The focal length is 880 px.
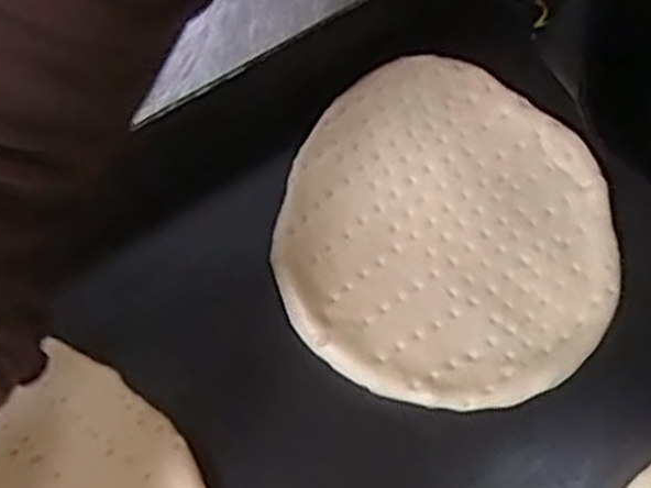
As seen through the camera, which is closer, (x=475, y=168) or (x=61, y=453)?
(x=61, y=453)

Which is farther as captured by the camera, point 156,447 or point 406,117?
point 406,117

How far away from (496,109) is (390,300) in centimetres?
9.7

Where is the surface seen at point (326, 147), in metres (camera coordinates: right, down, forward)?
(0.000, -0.040, 0.361)

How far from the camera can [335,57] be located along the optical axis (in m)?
0.368

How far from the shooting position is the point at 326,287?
0.337 m

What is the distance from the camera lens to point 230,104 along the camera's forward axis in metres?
0.350

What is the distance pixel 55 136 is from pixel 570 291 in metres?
0.210

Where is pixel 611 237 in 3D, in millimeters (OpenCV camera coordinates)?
(113, -2, 348)

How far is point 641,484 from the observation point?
1.028 ft

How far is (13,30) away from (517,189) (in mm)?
224

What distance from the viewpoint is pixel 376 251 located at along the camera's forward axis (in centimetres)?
34.8

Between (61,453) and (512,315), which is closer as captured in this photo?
(61,453)

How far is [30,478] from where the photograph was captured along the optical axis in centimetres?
30.5

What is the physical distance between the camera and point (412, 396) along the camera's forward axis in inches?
12.74

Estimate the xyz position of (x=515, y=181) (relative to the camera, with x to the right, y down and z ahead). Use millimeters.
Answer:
(77, -25, 361)

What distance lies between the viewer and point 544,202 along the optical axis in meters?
0.357

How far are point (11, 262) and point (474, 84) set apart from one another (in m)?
0.220

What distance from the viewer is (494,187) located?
35.9 centimetres

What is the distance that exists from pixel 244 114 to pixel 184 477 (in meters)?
0.144

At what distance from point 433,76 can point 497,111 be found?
1.22 inches
